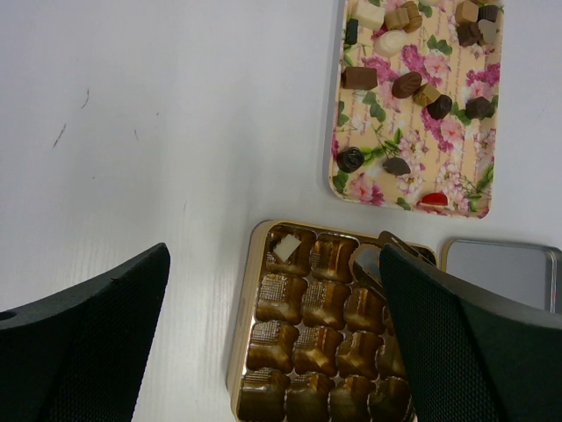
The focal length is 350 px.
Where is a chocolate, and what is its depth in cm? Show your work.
Position in the image: (407, 83)
Edges: (392, 93), (422, 78)
Size in the image = √((422 − 392)² + (93 − 78)²) = 34 px
True size ≈ 3.6 cm
Distance = focal length × true size ÷ size in the image = 350 × 3.6 ÷ 34 = 37.1 cm
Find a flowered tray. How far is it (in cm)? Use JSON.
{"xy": [448, 153], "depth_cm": 41.0}
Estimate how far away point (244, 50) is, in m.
0.351
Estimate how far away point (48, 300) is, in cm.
8.9
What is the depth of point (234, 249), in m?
0.342
